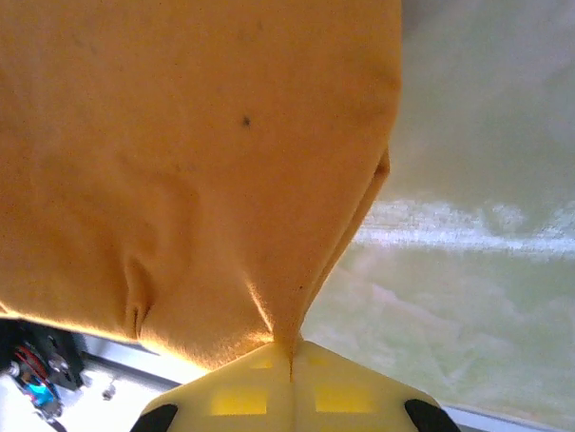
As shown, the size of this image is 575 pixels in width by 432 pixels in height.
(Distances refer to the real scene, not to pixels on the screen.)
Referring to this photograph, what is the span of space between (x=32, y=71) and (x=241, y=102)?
0.133m

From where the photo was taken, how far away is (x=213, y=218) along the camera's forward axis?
161mm

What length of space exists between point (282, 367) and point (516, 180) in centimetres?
10.3

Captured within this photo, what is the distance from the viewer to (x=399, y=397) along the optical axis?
64mm

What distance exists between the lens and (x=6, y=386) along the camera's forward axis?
1.346 feet

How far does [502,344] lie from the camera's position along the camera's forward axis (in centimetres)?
14.9

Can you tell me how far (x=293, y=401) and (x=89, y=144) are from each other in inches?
7.05

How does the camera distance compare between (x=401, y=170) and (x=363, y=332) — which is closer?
(x=401, y=170)

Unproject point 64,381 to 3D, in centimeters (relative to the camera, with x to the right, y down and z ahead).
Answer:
(-19.8, 14.6, 32.2)

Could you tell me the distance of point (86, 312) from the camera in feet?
0.536

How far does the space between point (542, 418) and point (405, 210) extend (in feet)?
0.343

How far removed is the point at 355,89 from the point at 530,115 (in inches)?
2.22

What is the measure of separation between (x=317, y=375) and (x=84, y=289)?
138 millimetres

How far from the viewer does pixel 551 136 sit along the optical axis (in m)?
0.118

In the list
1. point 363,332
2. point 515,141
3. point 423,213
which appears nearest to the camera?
point 515,141

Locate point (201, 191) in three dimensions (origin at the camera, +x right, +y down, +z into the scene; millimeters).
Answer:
(-38, -11, 166)

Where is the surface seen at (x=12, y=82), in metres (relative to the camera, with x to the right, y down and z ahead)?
(-0.155, -0.075, 0.205)

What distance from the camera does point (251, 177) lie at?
153 millimetres

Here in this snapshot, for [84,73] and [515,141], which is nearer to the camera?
[515,141]

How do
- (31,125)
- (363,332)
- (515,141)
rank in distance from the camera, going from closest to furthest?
(515,141) < (363,332) < (31,125)

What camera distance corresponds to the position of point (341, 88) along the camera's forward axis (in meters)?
0.132

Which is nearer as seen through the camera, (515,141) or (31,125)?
(515,141)

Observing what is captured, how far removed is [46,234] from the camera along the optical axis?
0.184 metres
